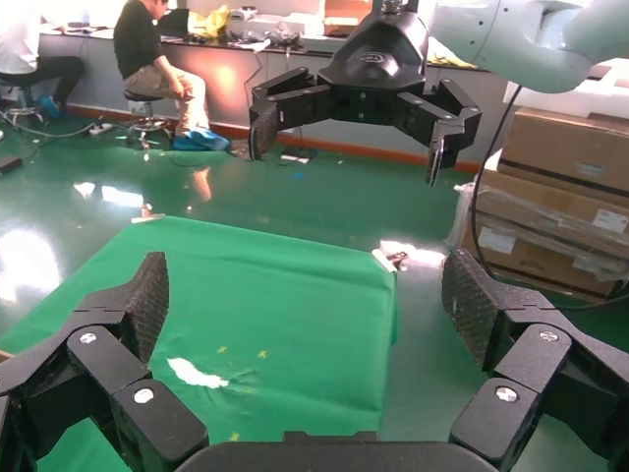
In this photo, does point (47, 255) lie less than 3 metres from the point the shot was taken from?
Yep
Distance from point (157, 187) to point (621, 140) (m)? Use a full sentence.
The actual distance between point (621, 140) and point (157, 187) is close to 2.21 metres.
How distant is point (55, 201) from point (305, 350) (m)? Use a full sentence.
Measured point to point, point (305, 350) and point (55, 201) are 2.23 metres apart.
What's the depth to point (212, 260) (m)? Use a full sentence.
Point (212, 260) sits 0.79 metres from the camera.
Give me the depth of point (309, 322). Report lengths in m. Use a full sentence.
From the viewpoint of this photo, point (309, 322) is 0.68 metres away.
